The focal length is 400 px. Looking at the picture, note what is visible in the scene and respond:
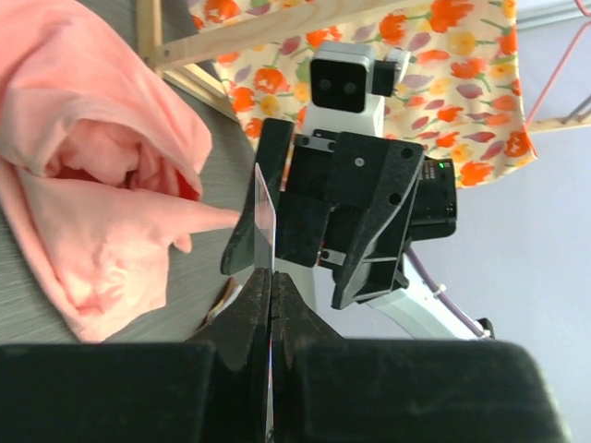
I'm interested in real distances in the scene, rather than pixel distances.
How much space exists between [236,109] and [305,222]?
313 millimetres

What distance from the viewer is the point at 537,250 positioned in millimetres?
884

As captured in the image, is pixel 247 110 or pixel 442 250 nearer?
pixel 247 110

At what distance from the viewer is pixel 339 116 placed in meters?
0.30

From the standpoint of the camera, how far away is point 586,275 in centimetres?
86.3

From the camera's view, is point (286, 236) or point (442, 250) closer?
point (286, 236)

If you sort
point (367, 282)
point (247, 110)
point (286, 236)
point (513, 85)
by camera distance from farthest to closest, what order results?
1. point (247, 110)
2. point (513, 85)
3. point (286, 236)
4. point (367, 282)

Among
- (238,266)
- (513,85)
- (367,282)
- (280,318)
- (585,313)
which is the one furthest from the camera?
(585,313)

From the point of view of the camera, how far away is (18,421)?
29 millimetres

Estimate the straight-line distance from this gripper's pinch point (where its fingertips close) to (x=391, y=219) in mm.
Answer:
120

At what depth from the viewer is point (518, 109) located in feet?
1.64

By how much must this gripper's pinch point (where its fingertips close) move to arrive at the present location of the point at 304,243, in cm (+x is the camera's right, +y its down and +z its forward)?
(1.6, -0.3, 14.3)

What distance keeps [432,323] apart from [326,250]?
8.24 inches

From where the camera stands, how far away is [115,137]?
0.31m

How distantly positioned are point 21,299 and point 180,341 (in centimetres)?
21.0

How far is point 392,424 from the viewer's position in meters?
0.03

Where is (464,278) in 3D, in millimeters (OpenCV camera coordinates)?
(386, 130, 930)

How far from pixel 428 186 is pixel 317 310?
0.75 meters

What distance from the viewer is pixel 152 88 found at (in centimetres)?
37.5

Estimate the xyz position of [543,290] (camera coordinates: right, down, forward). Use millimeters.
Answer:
(537, 149, 887)

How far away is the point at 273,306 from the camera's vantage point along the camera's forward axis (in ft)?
0.33

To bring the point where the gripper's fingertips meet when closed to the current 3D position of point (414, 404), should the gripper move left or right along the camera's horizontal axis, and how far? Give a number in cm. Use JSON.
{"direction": "right", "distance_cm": 1.9}

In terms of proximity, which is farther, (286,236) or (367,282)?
(286,236)

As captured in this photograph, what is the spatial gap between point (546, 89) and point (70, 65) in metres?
0.90

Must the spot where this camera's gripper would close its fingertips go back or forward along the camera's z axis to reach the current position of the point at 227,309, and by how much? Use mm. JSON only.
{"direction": "back", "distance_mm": 52}

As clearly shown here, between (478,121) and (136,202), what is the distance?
0.44m

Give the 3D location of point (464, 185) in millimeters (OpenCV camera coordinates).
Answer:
(245, -53, 592)
